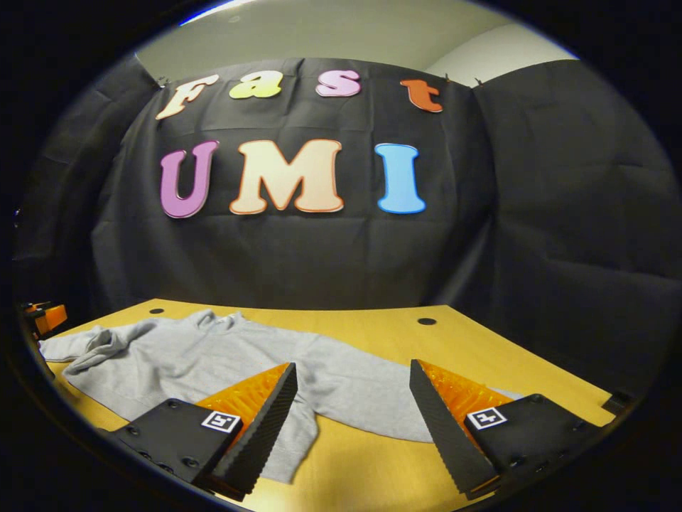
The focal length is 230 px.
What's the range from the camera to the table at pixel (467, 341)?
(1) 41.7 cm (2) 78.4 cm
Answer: 1
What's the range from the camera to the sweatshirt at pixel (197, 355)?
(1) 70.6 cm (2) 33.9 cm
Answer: 2
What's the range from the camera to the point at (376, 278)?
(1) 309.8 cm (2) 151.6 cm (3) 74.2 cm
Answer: 3
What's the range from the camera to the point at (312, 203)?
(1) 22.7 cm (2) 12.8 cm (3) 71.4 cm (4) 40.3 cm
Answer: 3
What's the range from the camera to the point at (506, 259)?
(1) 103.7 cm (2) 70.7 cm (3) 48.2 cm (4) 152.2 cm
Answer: 2
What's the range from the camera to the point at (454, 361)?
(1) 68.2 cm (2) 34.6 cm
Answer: 2
